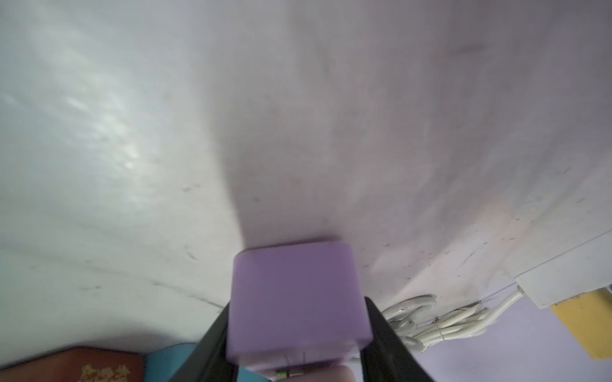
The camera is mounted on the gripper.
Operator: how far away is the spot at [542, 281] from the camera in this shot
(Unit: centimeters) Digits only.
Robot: 21.5
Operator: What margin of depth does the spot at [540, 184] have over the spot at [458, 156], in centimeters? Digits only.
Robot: 2.4
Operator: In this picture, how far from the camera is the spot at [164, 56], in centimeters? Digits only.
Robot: 3.5
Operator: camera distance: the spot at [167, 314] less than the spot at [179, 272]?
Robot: No.
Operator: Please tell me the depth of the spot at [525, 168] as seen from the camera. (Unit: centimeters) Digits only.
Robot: 7.5
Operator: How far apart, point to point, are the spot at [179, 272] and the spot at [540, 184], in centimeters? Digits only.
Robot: 14.9
